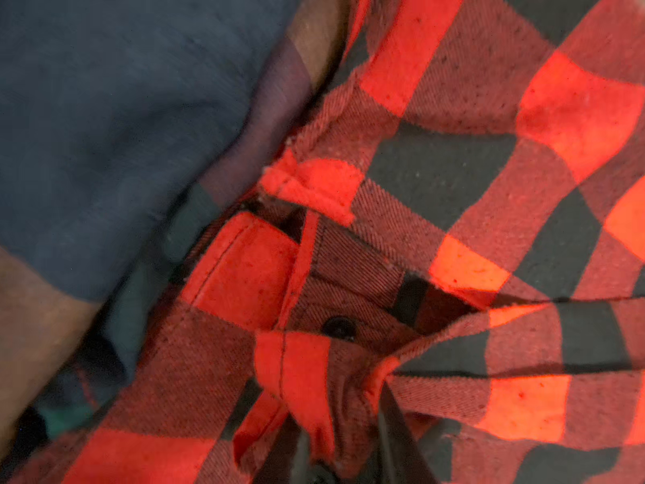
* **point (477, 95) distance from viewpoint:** 9.0cm
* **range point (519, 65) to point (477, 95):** 1.5cm
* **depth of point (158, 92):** 7.1cm
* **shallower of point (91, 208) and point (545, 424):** point (91, 208)
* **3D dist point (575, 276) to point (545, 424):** 5.7cm
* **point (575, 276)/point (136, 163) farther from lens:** point (575, 276)
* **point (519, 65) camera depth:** 8.5cm
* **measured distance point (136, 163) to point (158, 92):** 1.8cm
